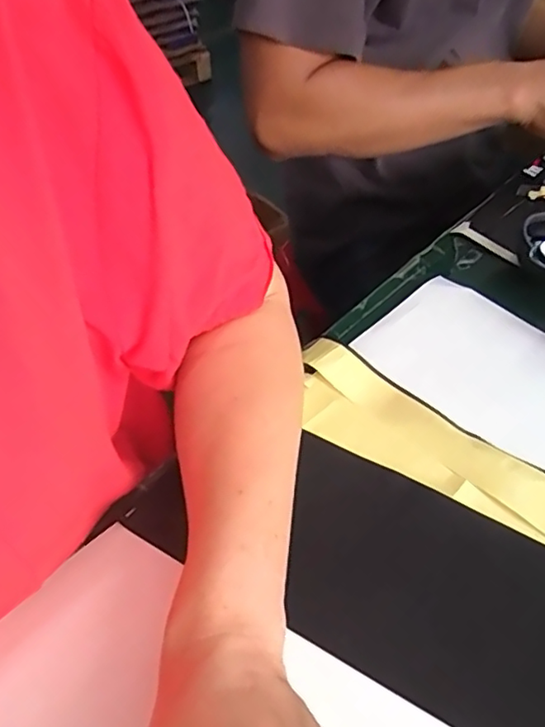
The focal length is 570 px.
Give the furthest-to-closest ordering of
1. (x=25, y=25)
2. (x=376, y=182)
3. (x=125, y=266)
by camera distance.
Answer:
(x=376, y=182) > (x=125, y=266) > (x=25, y=25)

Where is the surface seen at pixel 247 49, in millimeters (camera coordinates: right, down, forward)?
(-22, -302, 557)

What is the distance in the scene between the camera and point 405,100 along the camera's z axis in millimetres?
543

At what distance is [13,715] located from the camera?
266 millimetres

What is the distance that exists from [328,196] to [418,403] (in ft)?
1.416

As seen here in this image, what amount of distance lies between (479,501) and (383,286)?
0.666ft

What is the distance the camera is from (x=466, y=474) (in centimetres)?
33.4

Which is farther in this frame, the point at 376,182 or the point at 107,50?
the point at 376,182

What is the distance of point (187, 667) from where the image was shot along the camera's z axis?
0.220m

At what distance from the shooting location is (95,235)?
253mm

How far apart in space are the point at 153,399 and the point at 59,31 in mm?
221

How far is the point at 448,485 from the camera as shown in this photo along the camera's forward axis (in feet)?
1.087

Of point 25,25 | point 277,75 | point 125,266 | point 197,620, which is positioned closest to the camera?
point 25,25

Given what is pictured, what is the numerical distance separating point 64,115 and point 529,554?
11.96 inches

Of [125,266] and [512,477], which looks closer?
[125,266]

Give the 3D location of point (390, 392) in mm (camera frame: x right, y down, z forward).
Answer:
(82, 20, 384)

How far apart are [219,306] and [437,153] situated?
0.529 metres

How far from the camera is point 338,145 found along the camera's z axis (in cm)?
57.3

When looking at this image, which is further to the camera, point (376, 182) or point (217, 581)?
point (376, 182)

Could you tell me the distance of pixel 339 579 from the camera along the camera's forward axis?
294 mm

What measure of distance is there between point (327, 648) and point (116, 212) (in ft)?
0.739

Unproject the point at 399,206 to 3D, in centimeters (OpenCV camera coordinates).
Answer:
(16.8, -20.4, 73.5)

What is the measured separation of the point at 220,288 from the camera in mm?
306
